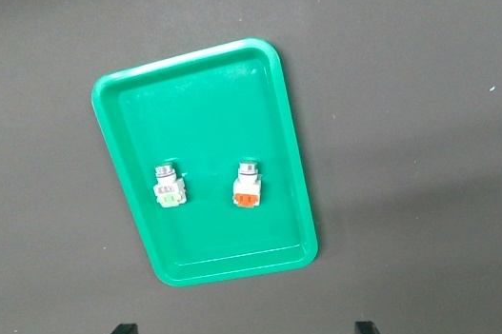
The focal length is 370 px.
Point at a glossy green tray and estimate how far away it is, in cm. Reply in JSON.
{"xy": [206, 110], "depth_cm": 52.0}
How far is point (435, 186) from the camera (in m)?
0.531
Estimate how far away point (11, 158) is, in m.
0.570
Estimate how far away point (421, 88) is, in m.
0.486
